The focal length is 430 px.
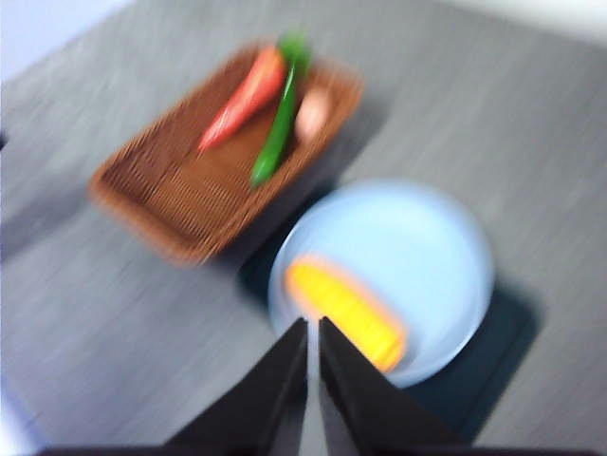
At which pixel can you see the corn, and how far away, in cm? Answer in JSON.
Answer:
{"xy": [346, 313], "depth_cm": 36.3}

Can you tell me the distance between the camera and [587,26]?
56.1 centimetres

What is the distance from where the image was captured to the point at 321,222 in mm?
448

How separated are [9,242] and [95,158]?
15.0cm

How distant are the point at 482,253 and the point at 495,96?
23.3 centimetres

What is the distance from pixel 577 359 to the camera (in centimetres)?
36.3

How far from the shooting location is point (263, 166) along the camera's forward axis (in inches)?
18.81

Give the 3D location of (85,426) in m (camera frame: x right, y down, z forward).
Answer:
(-0.202, 0.179, 0.385)

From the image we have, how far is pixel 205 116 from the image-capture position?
1.794 ft

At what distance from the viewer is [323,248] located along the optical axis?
0.446 meters

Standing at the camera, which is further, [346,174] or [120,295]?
[346,174]

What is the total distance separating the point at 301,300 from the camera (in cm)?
40.6

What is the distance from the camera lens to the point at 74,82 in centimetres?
69.9

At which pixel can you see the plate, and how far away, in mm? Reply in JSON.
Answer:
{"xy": [437, 247], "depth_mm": 434}

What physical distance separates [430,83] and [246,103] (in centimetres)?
24.9

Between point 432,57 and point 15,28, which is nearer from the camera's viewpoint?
point 432,57

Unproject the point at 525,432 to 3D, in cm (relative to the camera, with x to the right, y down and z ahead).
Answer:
(16.9, 16.2, 33.8)

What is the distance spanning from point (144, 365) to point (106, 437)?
66 millimetres

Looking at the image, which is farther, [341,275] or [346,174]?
[346,174]
